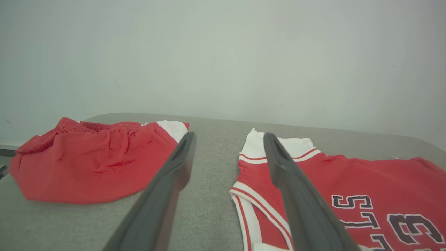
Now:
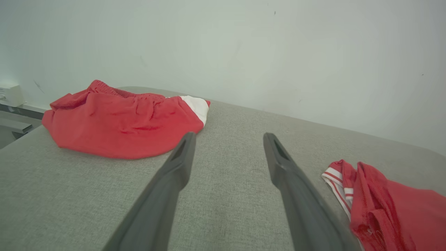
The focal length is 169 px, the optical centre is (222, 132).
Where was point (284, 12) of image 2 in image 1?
[253, 22]
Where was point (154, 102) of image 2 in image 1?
[129, 133]
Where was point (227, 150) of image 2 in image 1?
[210, 174]
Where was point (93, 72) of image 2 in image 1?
[66, 101]
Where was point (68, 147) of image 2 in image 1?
[37, 199]
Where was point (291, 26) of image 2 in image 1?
[261, 35]
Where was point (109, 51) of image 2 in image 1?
[80, 78]
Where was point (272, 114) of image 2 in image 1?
[254, 125]
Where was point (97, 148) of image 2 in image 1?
[68, 196]
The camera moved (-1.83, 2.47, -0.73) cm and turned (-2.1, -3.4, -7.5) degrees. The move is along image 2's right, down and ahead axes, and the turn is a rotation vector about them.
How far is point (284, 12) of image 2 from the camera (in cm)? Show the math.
Match in image 1: (253, 22)
Lens distortion: small
With the camera's turn undone = (253, 22) rotated by (2.1, 3.4, 7.5) degrees = (280, 17)
Disparity in y = 17 - 12 = 5 px, too small to triangulate
Depth by eye ~ 49.0 cm
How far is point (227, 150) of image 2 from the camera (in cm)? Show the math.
Match in image 1: (210, 174)
Lens distortion: small
With the camera's turn undone = (210, 174) rotated by (2.1, 3.4, 7.5) degrees = (215, 166)
Disparity in y = 166 - 150 = 16 px
Pixels from centre = 166 - 132 = 34 px
Depth = (focal length * move down - pixels from centre * move ahead) / disparity = (169 * 2.47 - 34 * (-0.73)) / 16 = (417.43 - (-24.82)) / 16 = 442.25 / 16 = 27.6 cm
